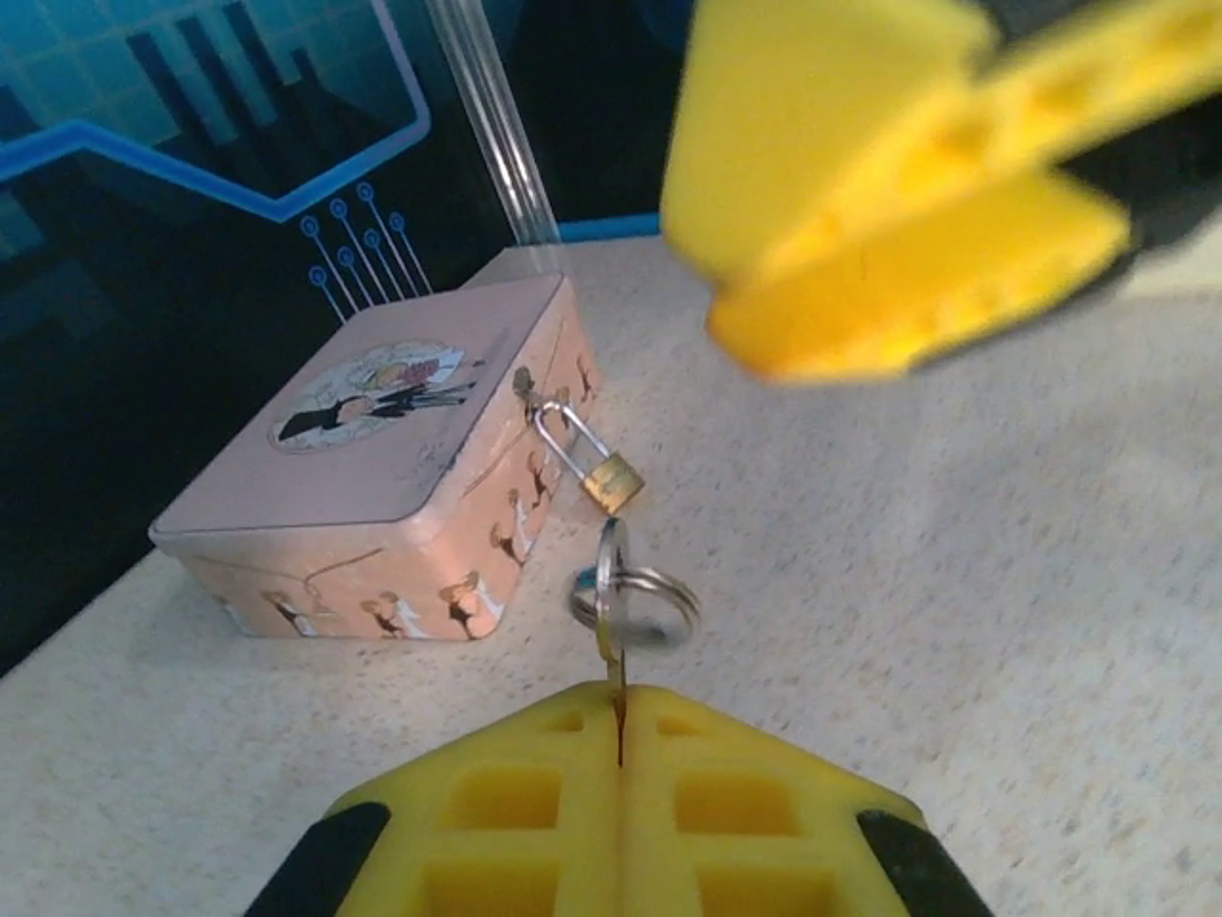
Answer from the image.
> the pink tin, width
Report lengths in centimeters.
approximately 27.3cm
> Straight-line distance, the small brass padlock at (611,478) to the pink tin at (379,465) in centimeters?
approximately 12.6cm
